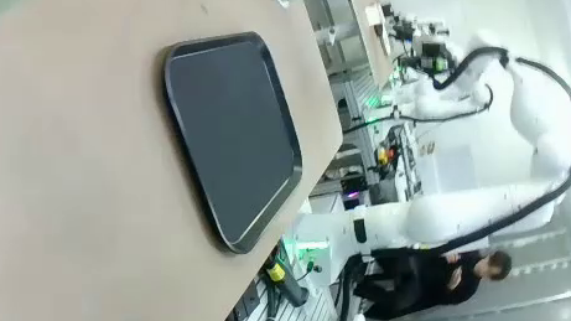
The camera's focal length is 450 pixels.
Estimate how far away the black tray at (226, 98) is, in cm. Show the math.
Actual size ≈ 26.1 cm
Opposite edges: (205, 40), (268, 222)
Size in pixels = sqrt((268 - 205)^2 + (222 - 40)^2) = 193 px
Distance from the camera = focal length * actual size / size in pixels = 450 * 26.1 / 193 = 60.9 cm
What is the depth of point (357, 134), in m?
2.392
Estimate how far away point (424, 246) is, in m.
0.969
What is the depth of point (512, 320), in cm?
356.9
